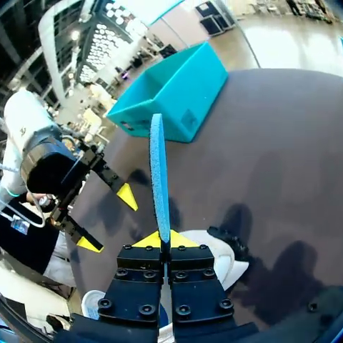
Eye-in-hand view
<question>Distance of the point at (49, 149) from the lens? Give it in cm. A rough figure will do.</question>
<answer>14 cm</answer>
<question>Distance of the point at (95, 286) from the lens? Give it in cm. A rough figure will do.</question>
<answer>31 cm</answer>
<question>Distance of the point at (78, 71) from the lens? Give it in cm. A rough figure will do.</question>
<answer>457 cm</answer>
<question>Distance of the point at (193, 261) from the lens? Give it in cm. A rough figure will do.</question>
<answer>7 cm</answer>
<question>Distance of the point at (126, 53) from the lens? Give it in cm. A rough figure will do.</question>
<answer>459 cm</answer>
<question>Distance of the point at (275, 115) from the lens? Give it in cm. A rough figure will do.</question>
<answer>24 cm</answer>
